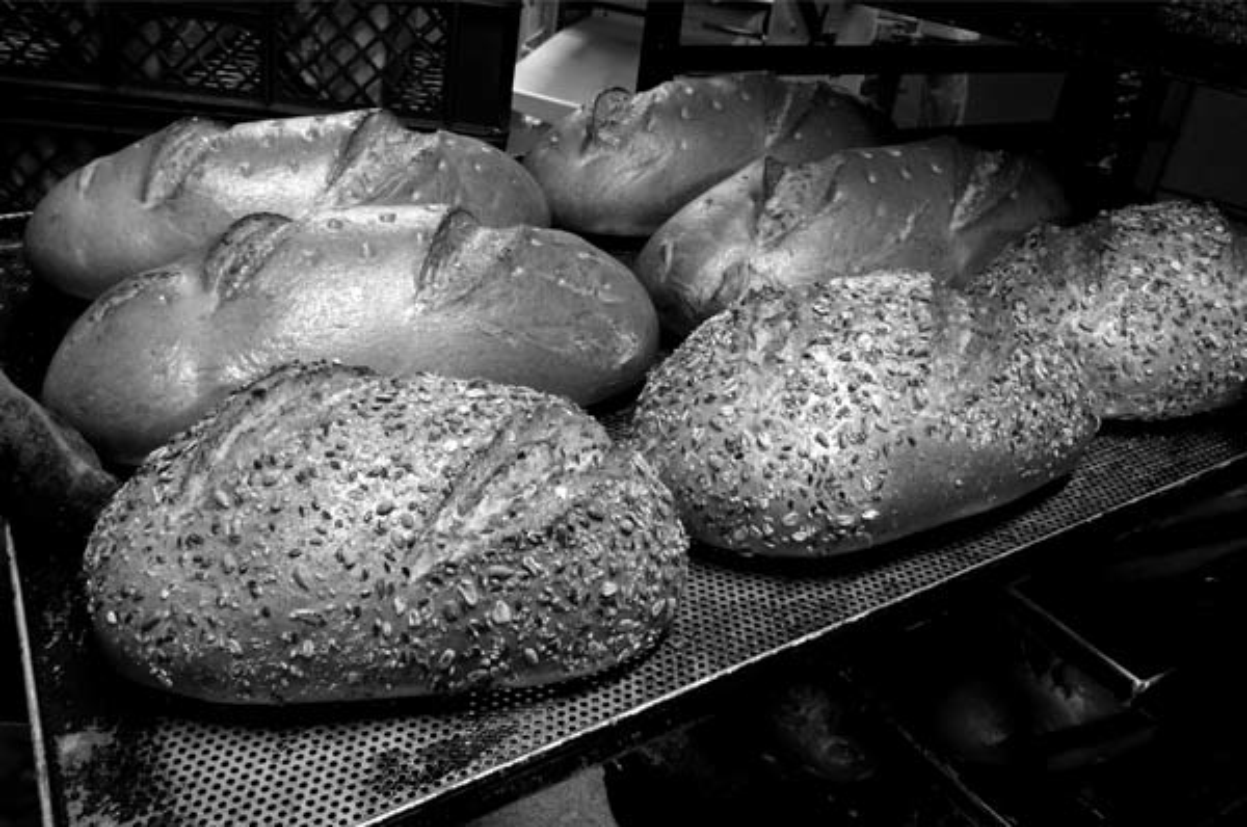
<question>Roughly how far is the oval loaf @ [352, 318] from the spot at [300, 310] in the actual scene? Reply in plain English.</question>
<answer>Best guess: 2.3 centimeters.</answer>
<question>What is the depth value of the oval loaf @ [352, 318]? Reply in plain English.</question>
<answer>The oval loaf @ [352, 318] sits about 69.7 centimeters away.</answer>
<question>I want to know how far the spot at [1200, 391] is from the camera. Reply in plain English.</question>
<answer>Somewhere near 77.8 centimeters.</answer>
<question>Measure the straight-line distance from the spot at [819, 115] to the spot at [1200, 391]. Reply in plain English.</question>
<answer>approx 31.3 centimeters</answer>
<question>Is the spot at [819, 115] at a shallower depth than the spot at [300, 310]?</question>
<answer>No.</answer>
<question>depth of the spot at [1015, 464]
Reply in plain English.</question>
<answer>It's roughly 69.9 centimeters from the lens.</answer>
